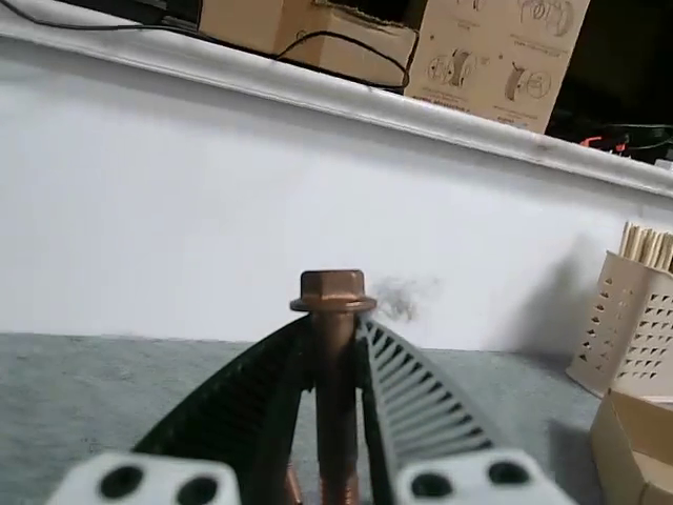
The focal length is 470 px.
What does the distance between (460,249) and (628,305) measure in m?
0.186

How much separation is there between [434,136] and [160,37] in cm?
25.9

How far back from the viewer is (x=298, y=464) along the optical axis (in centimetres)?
32.4

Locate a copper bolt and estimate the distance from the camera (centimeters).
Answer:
(334, 358), 10.9 centimeters

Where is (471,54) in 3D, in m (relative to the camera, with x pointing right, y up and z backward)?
(0.148, 0.215, -0.518)

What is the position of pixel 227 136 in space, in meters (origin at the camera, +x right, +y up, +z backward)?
(-0.097, 0.104, -0.428)

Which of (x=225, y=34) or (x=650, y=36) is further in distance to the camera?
(x=650, y=36)

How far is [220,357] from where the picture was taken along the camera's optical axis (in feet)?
1.462

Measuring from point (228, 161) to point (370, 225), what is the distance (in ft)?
0.525

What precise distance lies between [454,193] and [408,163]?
0.068 meters

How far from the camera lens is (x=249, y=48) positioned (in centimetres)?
38.5

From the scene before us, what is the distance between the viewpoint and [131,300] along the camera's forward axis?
0.440m

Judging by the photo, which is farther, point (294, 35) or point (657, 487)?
point (294, 35)

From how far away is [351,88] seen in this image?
414mm

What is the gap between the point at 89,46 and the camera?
1.161 ft

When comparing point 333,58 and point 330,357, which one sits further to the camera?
point 333,58

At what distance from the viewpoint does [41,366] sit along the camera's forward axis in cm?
37.1

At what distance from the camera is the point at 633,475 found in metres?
0.328
